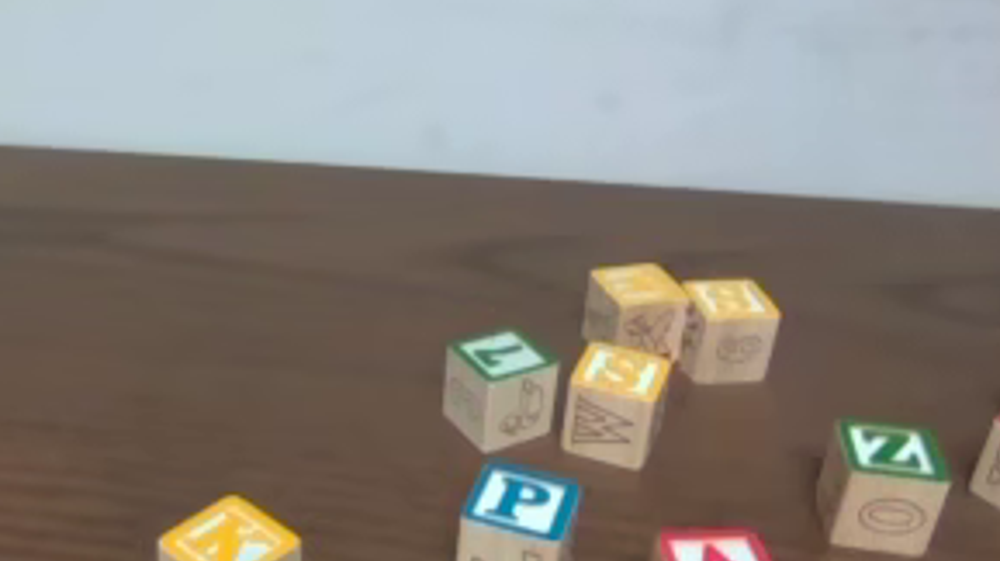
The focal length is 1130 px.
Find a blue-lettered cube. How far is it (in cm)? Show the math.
Pixel: (517, 517)
Edge pixels: (463, 530), (569, 548)
Apparent size = sqrt((569 - 463)^2 + (548 - 530)^2) = 108 px
Real size ≈ 3.0 cm
Distance = focal length * real size / apparent size = 1130 * 3.0 / 108 = 31.4 cm
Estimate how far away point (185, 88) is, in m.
0.619
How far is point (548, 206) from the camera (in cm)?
58.0
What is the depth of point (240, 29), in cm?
59.8
